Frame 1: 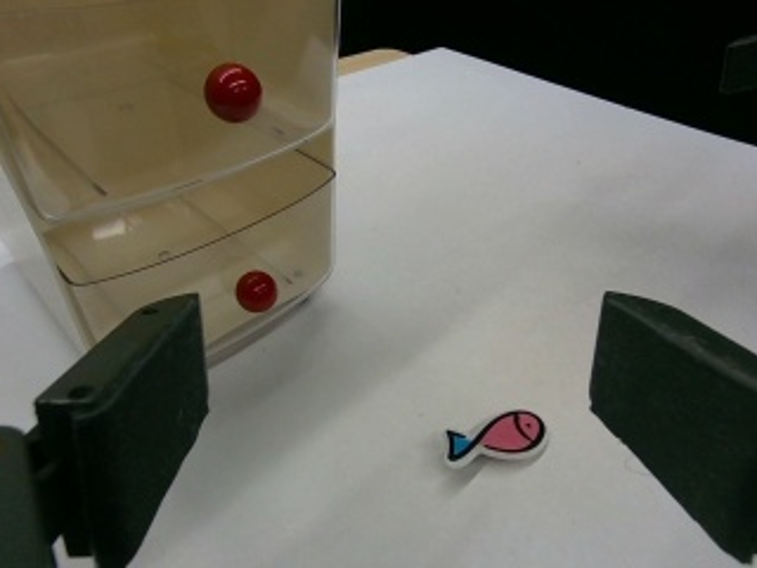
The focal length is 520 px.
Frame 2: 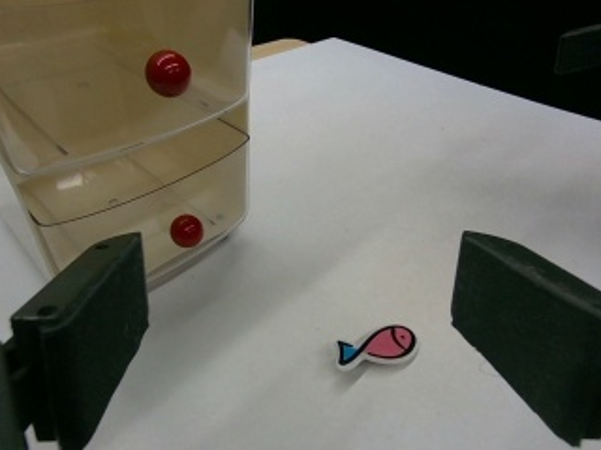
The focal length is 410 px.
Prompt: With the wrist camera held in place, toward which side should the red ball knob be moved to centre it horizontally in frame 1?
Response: right

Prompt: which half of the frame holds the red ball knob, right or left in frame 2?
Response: left

